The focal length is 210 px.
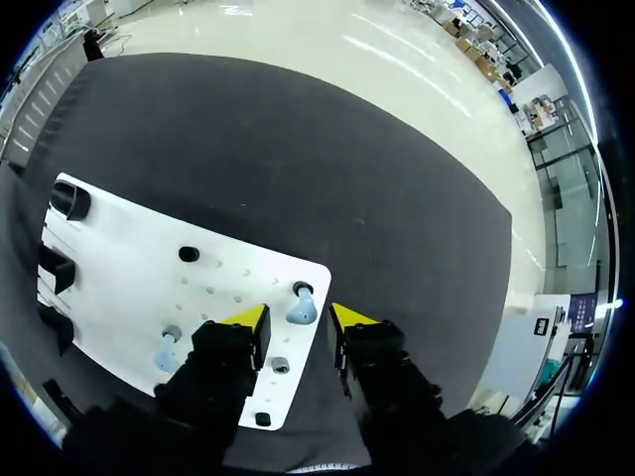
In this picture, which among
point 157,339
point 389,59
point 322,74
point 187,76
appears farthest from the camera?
point 389,59

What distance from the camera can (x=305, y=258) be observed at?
155 millimetres

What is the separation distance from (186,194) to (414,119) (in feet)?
0.90

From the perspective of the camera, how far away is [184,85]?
0.482ft

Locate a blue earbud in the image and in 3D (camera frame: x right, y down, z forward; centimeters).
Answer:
(301, 307), at (-0.2, 4.3, 11.2)

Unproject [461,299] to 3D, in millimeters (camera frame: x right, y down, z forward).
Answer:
(194, 85, 198)

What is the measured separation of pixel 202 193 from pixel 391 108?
230mm

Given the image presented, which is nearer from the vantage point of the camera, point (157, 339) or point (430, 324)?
point (157, 339)

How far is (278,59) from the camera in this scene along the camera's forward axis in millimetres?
180

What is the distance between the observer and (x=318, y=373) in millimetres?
145

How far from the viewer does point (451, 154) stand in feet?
0.74

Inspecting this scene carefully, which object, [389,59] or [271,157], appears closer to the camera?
[271,157]

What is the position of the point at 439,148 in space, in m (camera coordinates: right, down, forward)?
(0.174, -0.108, 0.218)

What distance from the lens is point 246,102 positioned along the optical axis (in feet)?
0.53

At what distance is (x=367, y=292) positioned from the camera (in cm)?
16.4

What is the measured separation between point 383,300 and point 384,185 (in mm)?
104

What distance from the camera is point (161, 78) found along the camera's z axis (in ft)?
0.46
